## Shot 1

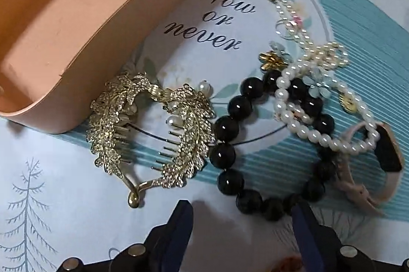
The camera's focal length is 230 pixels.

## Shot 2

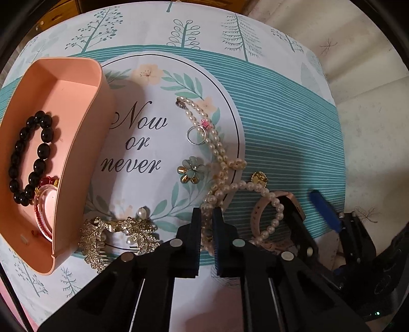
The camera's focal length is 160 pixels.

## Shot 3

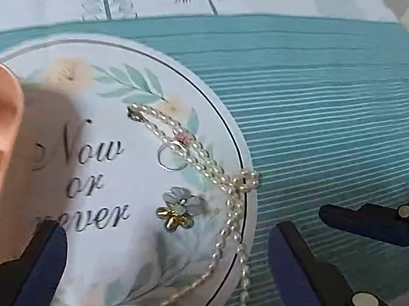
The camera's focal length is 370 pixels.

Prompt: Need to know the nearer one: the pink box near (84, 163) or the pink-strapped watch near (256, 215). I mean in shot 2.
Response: the pink box

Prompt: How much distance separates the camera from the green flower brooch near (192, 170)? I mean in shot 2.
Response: 13.2 cm

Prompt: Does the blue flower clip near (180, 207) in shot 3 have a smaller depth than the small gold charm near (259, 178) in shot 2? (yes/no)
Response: no

